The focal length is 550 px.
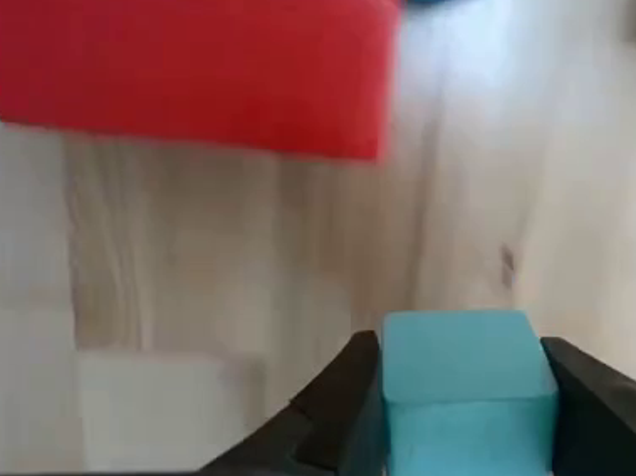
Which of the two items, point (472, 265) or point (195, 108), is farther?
point (472, 265)

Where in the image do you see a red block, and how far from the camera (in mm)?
(187, 49), 90 mm

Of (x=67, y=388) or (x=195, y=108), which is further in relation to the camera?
(x=67, y=388)

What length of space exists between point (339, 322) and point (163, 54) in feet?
0.238

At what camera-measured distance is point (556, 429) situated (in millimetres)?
83

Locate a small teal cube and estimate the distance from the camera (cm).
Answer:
(465, 401), 8.1 cm

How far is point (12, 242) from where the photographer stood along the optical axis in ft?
0.420

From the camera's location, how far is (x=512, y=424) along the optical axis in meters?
0.081

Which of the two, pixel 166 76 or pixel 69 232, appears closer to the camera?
pixel 166 76

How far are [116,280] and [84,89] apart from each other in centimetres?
5.2

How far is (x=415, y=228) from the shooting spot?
128mm

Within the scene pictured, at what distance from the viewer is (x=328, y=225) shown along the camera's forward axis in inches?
5.03

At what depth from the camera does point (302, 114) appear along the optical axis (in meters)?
0.092

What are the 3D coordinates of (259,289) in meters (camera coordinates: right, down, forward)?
(-0.013, 0.012, 0.132)

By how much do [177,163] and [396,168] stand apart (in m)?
0.048

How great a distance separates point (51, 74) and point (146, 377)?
75 millimetres

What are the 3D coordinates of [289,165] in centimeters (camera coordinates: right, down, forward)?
(-0.6, -1.6, 12.4)

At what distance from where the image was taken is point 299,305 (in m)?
0.133

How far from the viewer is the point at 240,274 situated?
13.1 cm
